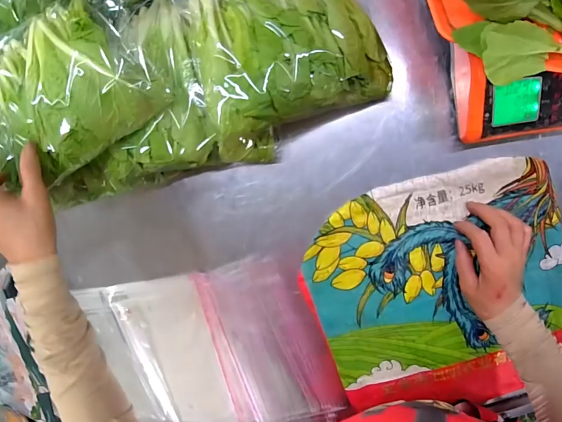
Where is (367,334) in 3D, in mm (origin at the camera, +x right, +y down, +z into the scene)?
(108, 153, 432)

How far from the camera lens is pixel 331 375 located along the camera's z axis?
1.463ft

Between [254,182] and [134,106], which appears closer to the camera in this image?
[134,106]

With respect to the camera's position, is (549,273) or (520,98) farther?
(549,273)

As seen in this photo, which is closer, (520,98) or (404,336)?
(520,98)

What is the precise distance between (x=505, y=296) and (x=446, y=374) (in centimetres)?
14.5

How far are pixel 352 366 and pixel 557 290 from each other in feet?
0.952

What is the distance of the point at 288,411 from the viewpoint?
1.527ft

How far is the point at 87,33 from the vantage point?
0.964ft

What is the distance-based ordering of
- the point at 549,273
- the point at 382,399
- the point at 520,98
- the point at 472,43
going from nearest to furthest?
the point at 472,43 < the point at 520,98 < the point at 549,273 < the point at 382,399

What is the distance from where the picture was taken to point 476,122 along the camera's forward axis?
0.317m

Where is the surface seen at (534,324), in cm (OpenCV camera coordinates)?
(28.4, 12.4, 32.5)

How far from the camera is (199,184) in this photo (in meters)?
0.453

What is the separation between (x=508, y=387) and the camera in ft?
1.269

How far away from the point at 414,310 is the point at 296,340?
0.507ft

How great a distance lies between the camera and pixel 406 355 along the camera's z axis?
0.423 metres

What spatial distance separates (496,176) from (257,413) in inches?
17.61

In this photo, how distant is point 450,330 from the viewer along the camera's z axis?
0.409m

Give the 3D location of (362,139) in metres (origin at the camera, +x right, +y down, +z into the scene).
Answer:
(0.092, -0.081, 0.404)

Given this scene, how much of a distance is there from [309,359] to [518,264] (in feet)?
0.938

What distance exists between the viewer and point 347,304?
431mm

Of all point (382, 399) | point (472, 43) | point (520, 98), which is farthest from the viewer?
point (382, 399)

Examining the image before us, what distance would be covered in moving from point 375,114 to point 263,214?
0.579 feet
